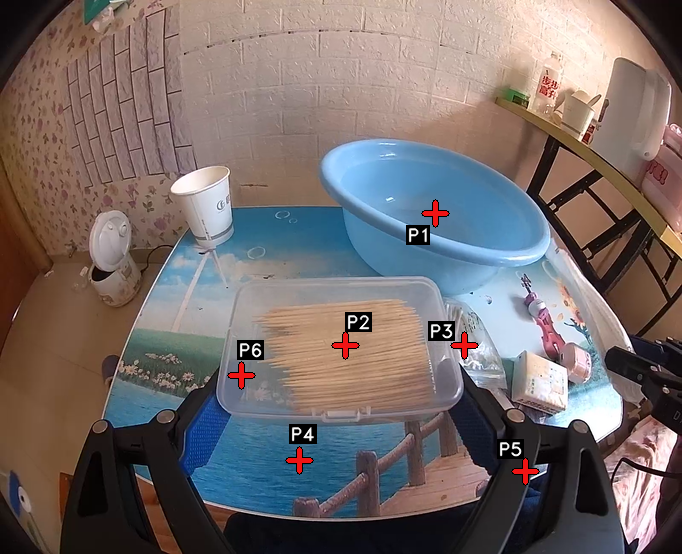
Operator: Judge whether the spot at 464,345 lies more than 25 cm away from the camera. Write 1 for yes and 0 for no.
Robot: 0
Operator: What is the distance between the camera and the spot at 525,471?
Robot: Maybe 4.2 cm.
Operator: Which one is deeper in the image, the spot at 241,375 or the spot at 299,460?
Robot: Looks like the spot at 299,460.
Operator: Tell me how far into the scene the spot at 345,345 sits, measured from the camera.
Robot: Approximately 9.4 cm.
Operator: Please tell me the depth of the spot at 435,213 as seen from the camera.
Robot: About 34.7 cm.
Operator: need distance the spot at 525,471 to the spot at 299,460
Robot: Looks like 15.4 cm.
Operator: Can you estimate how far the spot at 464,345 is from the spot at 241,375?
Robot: My estimate is 16.4 cm.
